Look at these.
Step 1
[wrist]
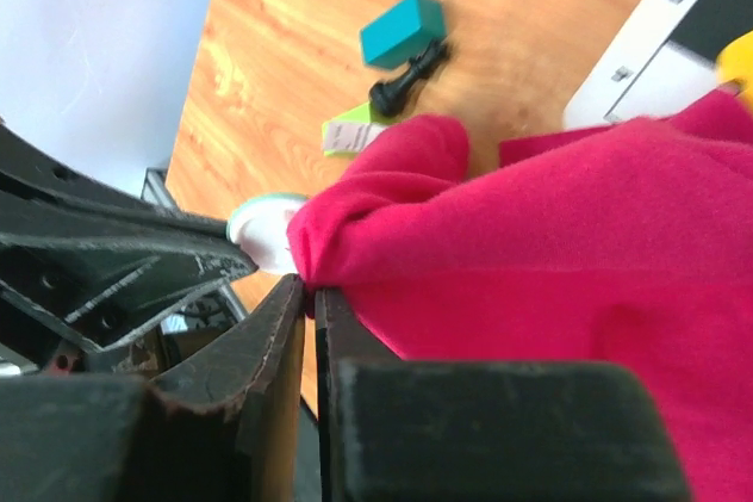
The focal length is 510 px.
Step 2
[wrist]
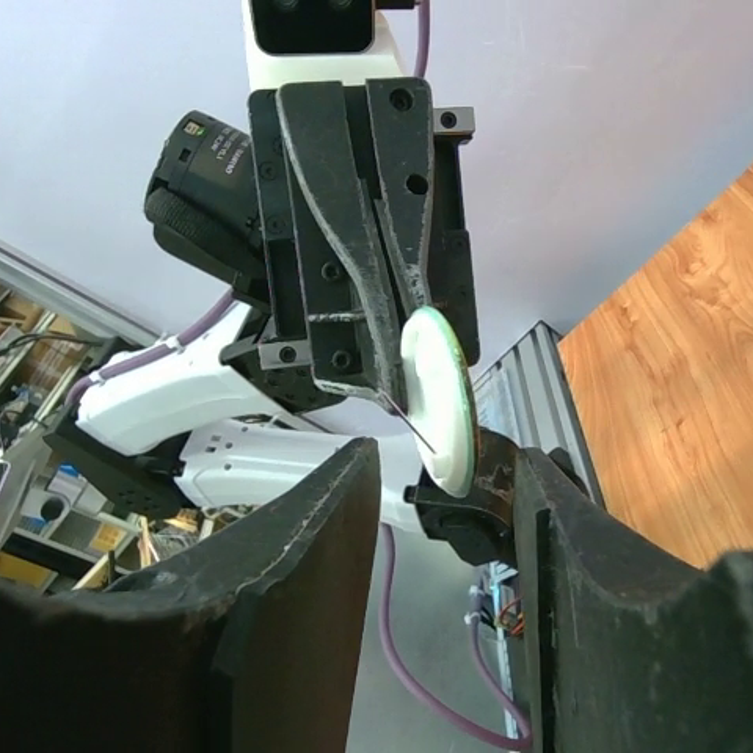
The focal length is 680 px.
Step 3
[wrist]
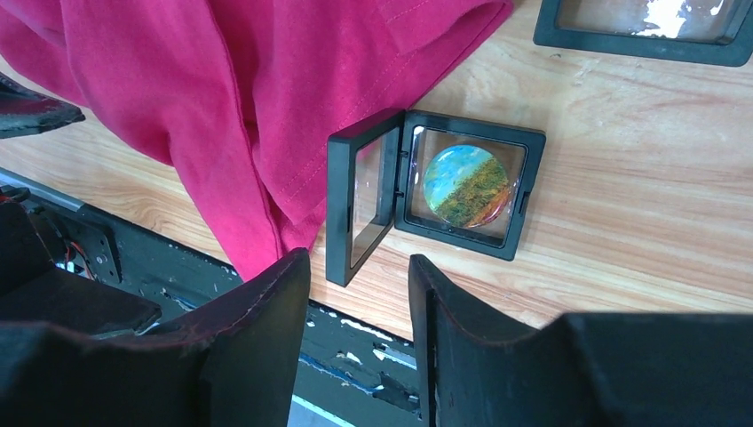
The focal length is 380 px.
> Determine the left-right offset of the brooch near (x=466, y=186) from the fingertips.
5.3 centimetres right
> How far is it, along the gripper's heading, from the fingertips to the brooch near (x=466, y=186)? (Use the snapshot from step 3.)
~5.0 centimetres
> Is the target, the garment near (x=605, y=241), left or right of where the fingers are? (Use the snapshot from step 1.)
right
